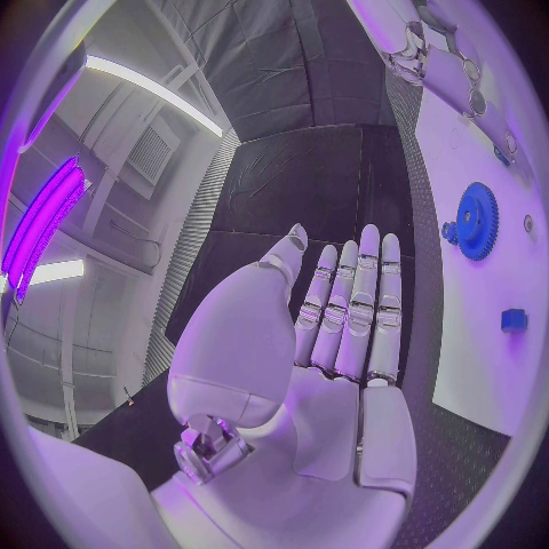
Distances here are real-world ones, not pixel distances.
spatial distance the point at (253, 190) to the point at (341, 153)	0.62 m
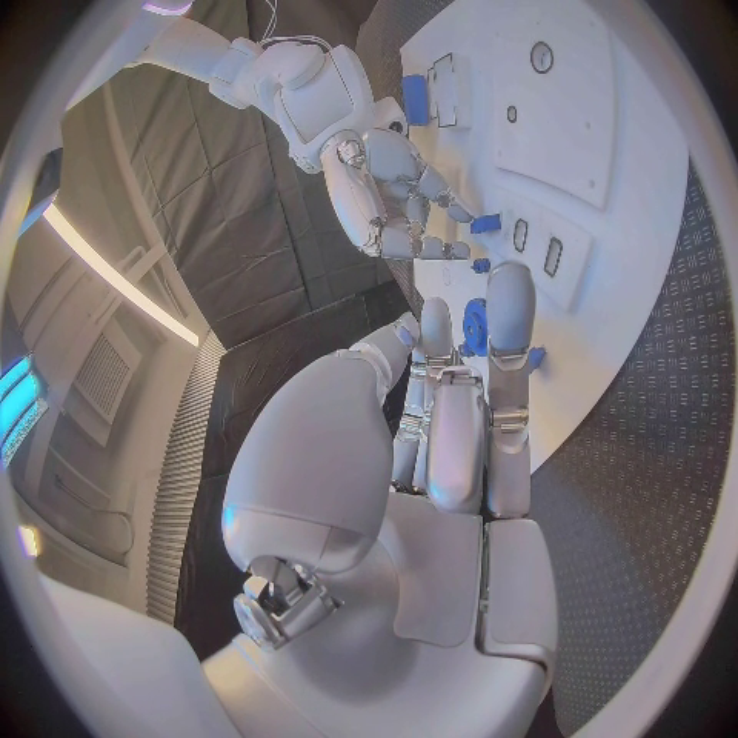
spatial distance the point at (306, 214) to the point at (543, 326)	1.11 m
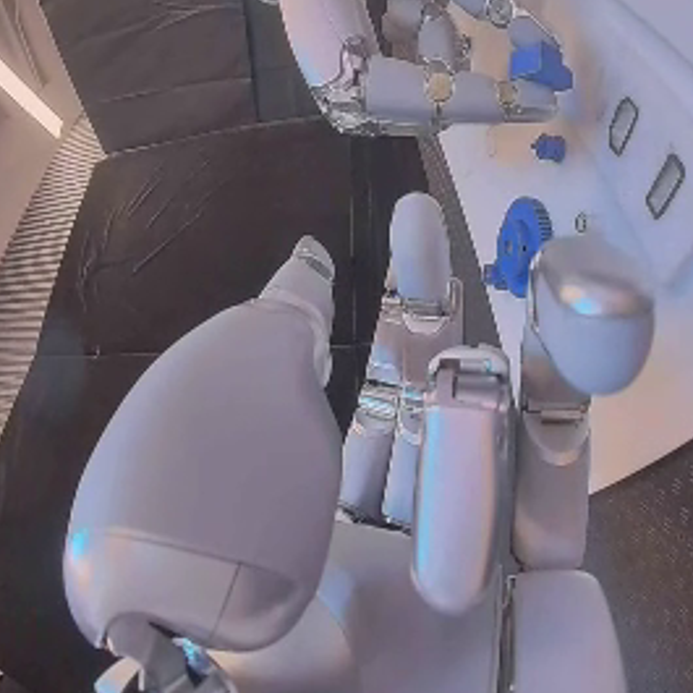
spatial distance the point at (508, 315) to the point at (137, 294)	1.03 m
